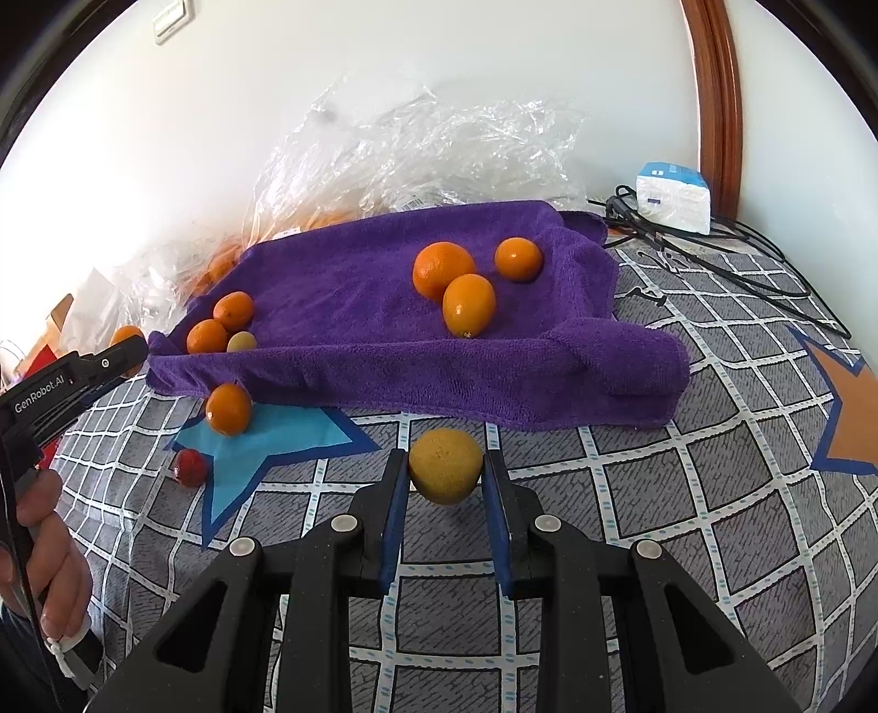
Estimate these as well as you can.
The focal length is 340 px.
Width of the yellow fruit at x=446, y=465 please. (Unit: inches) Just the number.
1.0

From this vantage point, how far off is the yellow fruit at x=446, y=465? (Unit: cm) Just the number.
10.7

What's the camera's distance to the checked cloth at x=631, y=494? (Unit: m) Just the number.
0.117

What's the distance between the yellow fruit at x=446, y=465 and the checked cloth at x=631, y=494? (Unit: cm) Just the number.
7.9

